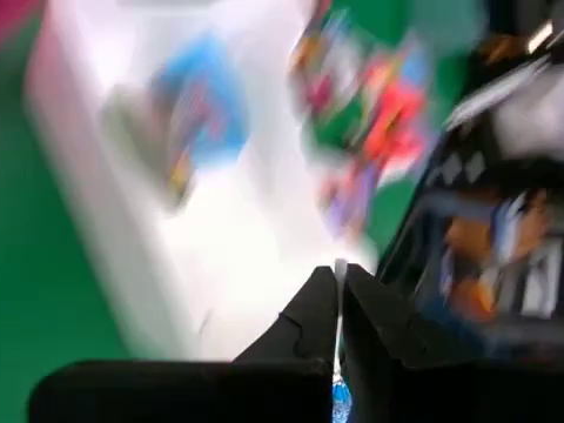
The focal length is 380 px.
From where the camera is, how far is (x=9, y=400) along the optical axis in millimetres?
174

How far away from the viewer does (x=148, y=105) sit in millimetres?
213

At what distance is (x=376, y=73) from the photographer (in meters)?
0.41

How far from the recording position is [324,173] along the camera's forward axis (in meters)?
0.32

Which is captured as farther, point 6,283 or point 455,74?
point 455,74

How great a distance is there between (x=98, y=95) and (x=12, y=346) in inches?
5.09

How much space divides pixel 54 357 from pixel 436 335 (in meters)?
0.19

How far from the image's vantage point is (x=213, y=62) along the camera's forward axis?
0.775 ft

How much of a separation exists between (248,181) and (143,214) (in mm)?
85

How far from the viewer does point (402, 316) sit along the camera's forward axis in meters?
0.07

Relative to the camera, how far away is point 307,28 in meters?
0.32

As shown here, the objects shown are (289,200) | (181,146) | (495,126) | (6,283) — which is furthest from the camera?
(495,126)

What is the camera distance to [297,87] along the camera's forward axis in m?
0.30

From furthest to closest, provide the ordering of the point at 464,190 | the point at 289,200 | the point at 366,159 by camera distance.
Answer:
the point at 464,190 > the point at 366,159 > the point at 289,200

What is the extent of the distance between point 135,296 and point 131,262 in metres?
0.02

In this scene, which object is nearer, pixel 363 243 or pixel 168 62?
pixel 168 62

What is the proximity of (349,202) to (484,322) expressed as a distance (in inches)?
43.08

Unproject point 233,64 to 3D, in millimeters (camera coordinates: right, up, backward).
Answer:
(-32, 95, -247)

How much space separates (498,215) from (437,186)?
28.0cm

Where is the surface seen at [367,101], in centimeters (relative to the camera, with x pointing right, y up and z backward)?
(9.0, 11.6, -40.1)

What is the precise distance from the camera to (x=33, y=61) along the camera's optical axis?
0.602 ft

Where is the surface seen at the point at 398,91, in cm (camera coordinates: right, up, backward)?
(13.2, 13.6, -42.8)

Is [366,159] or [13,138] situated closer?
[13,138]
